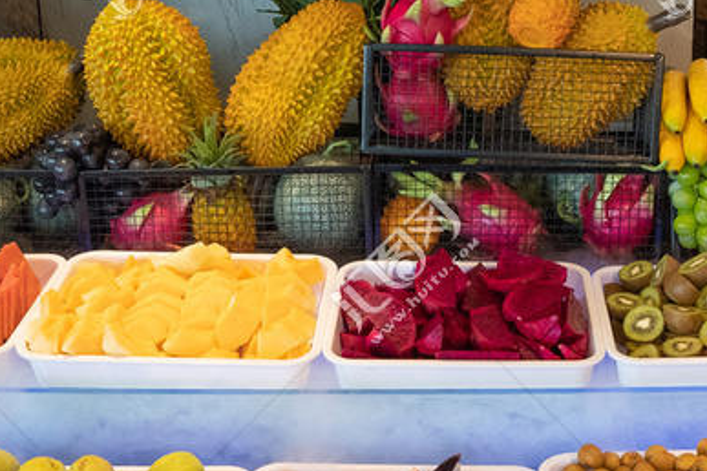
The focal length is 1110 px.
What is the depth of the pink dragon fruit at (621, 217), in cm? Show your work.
Opposite edges: (616, 174), (616, 260)
Physical size ≈ 19.0 cm
Apparent size = 260 − 174 = 86 px
Distance from the camera = focal length × physical size ÷ apparent size = 1110 × 19.0 ÷ 86 = 245.2 cm
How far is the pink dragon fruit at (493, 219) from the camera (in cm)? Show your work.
Opposite edges: (460, 189), (535, 250)
Physical size ≈ 21.3 cm
Apparent size = √((535 − 460)² + (250 − 189)²) = 97 px
Distance from the camera = focal length × physical size ÷ apparent size = 1110 × 21.3 ÷ 97 = 243.7 cm
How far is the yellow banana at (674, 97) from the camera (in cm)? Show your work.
Opposite edges: (675, 70), (675, 132)
Physical size ≈ 13.7 cm
Apparent size = 132 − 70 = 62 px
Distance from the camera = focal length × physical size ÷ apparent size = 1110 × 13.7 ÷ 62 = 245.3 cm
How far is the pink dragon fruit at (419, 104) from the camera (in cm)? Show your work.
Opposite edges: (384, 108), (457, 108)
Physical size ≈ 16.0 cm
Apparent size = 457 − 384 = 73 px
Distance from the camera = focal length × physical size ÷ apparent size = 1110 × 16.0 ÷ 73 = 243.3 cm
